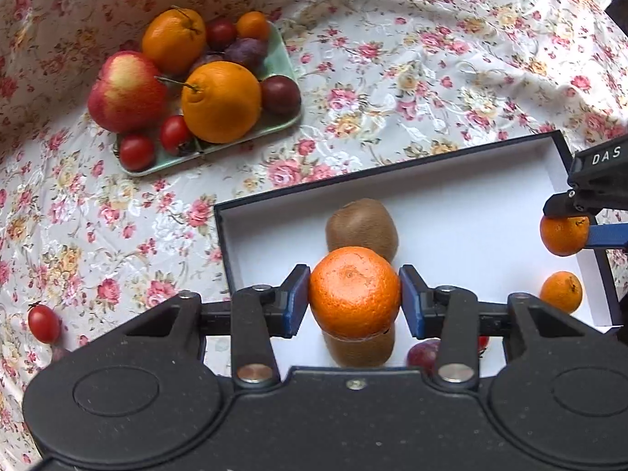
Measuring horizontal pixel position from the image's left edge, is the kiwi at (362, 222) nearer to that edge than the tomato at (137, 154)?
No
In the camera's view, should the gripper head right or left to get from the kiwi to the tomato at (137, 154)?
Left
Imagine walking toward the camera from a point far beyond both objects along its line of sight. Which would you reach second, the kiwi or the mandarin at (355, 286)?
The mandarin
